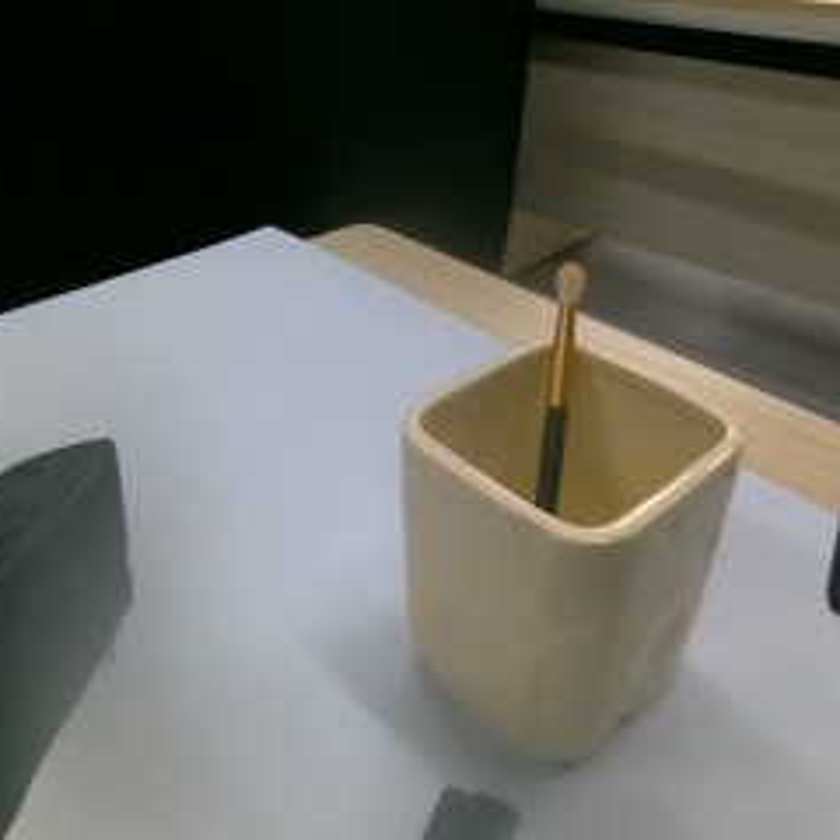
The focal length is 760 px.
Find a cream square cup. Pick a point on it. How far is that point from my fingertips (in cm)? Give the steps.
Where the fingertips would meet: pixel (468, 462), depth ≈ 11.2 cm
Cream square cup: pixel (551, 600), depth ≈ 20.3 cm
Forward = object depth - fingertip depth = 20.3 - 11.2 = 9.1 cm
Right of the fingertips ≈ 2.9 cm
Down from the fingertips ≈ 4.2 cm
Total distance = √(forward² + right² + down²) = √(9.1² + 2.9² + 4.2²) = 10.4 cm
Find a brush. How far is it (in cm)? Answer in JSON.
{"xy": [572, 274], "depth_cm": 25.8}
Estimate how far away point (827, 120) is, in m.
1.241
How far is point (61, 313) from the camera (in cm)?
53.5
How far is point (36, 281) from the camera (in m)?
0.828
